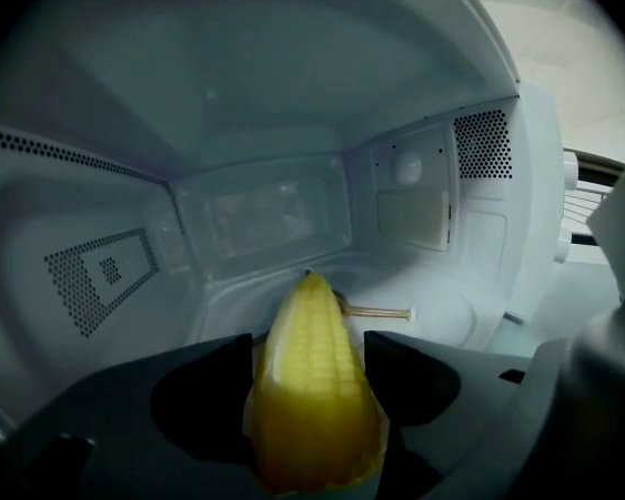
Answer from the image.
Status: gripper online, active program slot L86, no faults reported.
Operator: The spot at [247, 302] and the spot at [332, 200]: which is further from the camera?
Robot: The spot at [332, 200]
Operator: Check whether the distance from the camera to the small stick near [374, 312] exceeds 30cm.
Robot: No
Operator: What is the distance between the camera and the spot at [189, 263], in centimetres?
Robot: About 21.5cm
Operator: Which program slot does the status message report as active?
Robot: Slot L86.
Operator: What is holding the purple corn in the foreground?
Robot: The corn is yellow rather than purple, and it is held by the dark jaws of the gripper.
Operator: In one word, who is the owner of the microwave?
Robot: Unknown
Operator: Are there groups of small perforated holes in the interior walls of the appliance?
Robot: Yes, there are.
